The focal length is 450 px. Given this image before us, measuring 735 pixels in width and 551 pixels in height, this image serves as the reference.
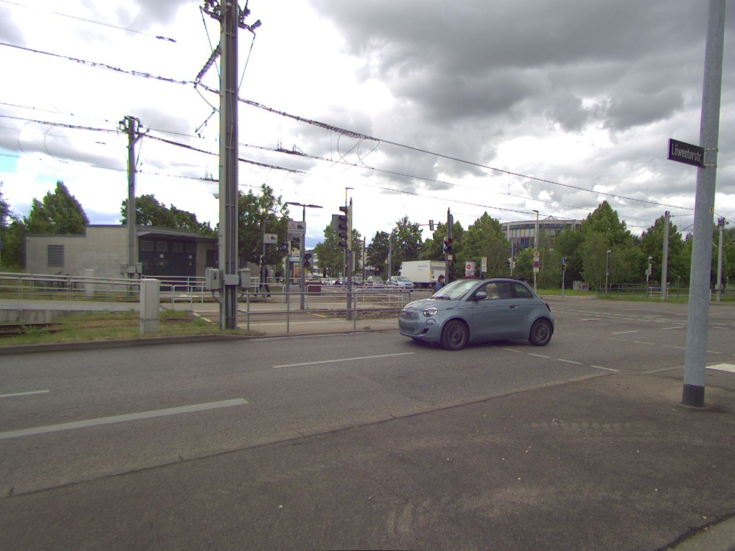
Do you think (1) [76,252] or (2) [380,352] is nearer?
(2) [380,352]

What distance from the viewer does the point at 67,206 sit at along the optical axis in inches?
1643

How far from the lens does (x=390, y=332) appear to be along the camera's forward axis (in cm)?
1127

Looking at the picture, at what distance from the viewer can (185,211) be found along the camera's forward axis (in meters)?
60.9

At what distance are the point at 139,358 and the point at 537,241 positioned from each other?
179 ft

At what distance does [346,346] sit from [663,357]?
6.06 meters

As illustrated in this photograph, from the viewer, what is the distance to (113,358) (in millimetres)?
7581

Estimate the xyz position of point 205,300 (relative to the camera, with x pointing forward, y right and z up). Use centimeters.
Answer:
(1906, -680, -103)

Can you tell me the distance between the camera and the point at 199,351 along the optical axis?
831cm

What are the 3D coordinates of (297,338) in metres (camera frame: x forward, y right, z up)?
(9.98, -1.54, -1.34)

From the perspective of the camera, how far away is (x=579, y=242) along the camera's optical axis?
55801 millimetres

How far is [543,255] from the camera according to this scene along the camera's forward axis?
56.0 meters

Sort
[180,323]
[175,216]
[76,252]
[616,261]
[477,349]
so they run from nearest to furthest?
1. [477,349]
2. [180,323]
3. [76,252]
4. [616,261]
5. [175,216]

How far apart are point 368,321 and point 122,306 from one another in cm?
833

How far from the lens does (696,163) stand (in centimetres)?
480

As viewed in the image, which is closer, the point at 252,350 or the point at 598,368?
the point at 598,368

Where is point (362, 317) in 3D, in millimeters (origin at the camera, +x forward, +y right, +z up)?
(14676, -163, -1326)

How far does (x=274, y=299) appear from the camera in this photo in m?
21.4

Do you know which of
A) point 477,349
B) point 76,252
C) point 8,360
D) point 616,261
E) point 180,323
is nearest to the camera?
point 8,360

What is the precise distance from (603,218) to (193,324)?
6596 centimetres

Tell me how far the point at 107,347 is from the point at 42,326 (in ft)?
10.3

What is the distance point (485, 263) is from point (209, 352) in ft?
158

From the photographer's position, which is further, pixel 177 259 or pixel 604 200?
pixel 604 200
